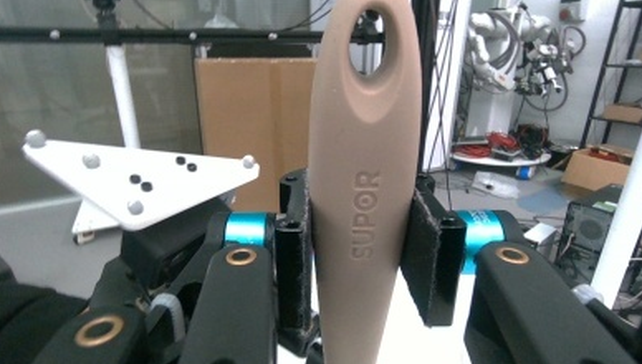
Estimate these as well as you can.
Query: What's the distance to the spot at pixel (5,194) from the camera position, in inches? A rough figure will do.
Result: I'd say 85 in.
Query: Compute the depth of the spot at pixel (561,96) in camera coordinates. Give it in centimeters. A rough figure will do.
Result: It's 290 cm away.
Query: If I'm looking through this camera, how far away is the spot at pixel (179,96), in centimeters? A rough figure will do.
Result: That's 237 cm.
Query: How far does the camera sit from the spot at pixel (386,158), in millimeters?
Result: That's 83 mm.
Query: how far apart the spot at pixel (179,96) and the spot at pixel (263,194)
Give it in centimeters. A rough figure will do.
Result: Approximately 95 cm.
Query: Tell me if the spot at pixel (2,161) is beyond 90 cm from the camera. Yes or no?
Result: Yes
